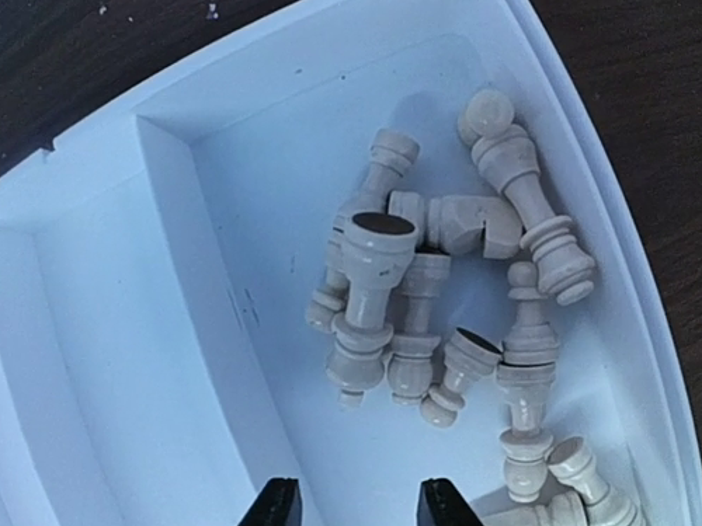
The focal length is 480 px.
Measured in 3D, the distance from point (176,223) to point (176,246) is 0.7 cm.
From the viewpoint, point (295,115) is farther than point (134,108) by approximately 2.9 cm.
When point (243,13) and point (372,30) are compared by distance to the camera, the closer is point (372,30).
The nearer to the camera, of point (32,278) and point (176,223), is point (176,223).
